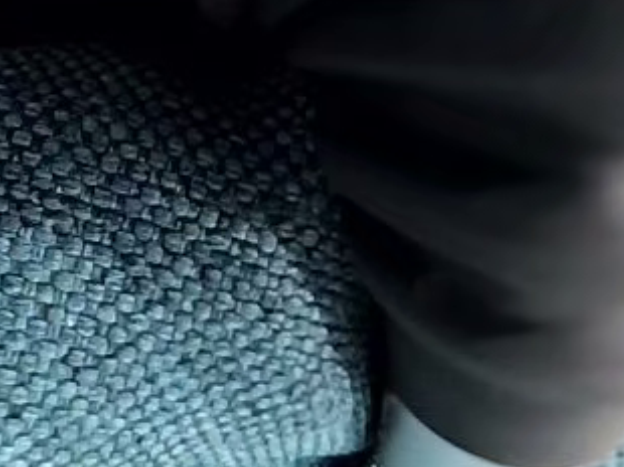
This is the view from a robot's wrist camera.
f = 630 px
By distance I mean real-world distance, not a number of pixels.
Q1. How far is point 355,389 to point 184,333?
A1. around 0.022 metres

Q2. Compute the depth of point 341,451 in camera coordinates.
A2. around 0.078 metres

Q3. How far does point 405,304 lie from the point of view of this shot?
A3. around 0.068 metres

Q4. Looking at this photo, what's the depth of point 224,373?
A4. around 0.069 metres

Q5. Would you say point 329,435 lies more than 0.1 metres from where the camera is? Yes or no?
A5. no

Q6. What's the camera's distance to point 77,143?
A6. around 0.068 metres

